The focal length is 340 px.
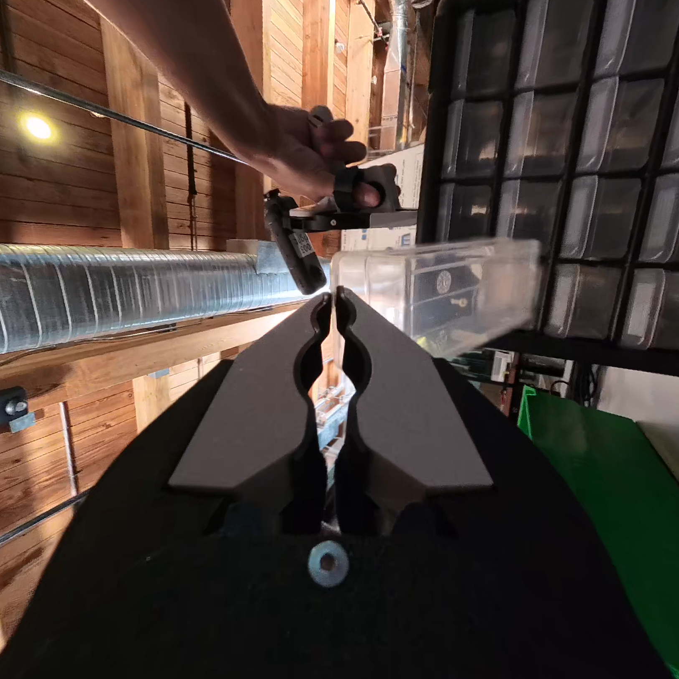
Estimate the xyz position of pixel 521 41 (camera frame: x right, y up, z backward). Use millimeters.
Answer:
(131, 216, -239)

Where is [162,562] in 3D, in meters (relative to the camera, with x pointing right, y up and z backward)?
(-0.027, -0.033, -0.051)

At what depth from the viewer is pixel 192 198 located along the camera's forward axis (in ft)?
9.82

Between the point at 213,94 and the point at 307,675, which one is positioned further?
the point at 213,94

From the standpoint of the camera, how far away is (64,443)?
7.912 ft

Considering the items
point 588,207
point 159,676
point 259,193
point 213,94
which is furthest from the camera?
point 259,193

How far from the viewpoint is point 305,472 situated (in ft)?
0.24

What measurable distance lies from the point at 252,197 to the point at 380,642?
12.275ft

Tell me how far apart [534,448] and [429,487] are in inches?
1.03

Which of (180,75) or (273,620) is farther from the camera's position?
(180,75)

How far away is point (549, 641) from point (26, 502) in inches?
128.55

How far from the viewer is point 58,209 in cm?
212.8

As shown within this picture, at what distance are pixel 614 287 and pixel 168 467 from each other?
0.981 ft

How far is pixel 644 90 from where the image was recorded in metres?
0.22

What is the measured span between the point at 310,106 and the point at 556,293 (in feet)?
16.35

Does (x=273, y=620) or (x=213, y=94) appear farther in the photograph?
(x=213, y=94)

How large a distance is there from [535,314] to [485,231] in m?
0.08

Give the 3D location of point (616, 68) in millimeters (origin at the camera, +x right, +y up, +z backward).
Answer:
(177, 175, -214)

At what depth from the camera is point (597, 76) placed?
0.22 meters

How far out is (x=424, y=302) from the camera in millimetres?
149

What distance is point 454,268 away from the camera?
0.526 ft

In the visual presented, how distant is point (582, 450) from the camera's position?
0.29 metres

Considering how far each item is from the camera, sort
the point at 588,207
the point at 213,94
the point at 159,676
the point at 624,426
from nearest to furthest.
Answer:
1. the point at 159,676
2. the point at 588,207
3. the point at 213,94
4. the point at 624,426
